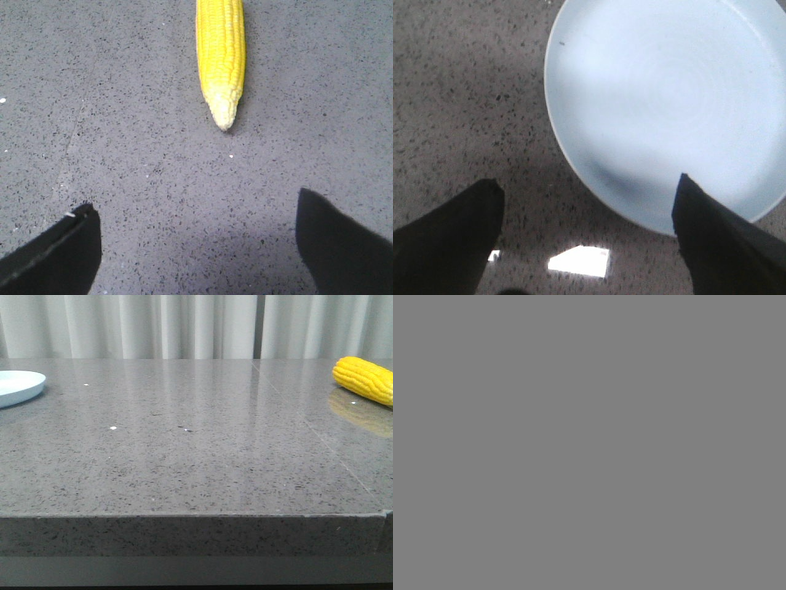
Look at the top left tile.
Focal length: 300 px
| estimated depth of the corn seen at (222, 55) | 276 mm |
| Own-frame vertical fingertip shift toward the corn seen at (222, 55) | up |
| the corn seen at (222, 55) L/R of the jaws | right |
